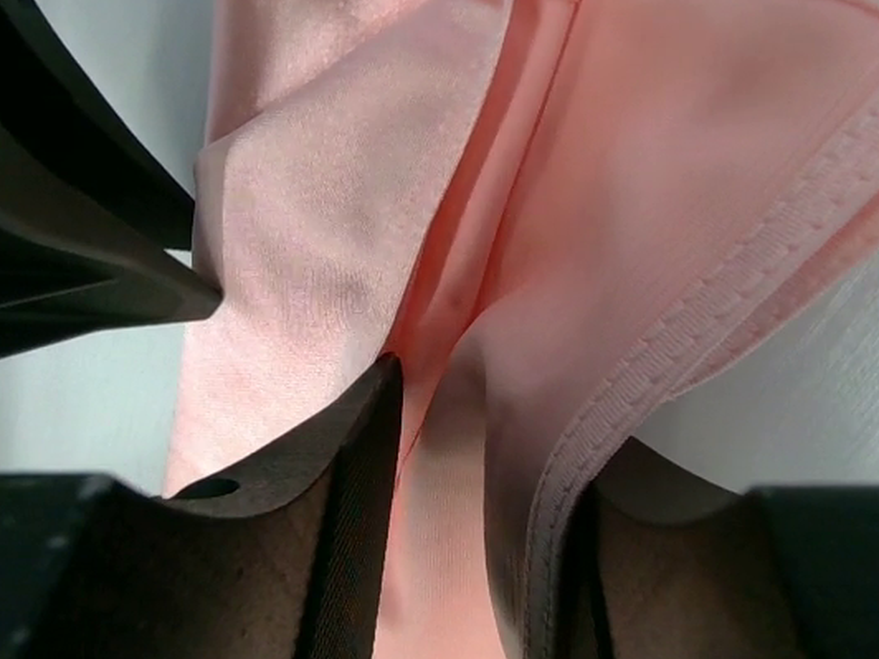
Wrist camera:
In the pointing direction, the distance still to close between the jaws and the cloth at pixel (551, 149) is 2.2 cm.
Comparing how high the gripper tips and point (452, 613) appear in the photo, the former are higher.
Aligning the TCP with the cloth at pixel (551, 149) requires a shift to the right.
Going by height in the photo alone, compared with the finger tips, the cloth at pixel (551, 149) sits higher.
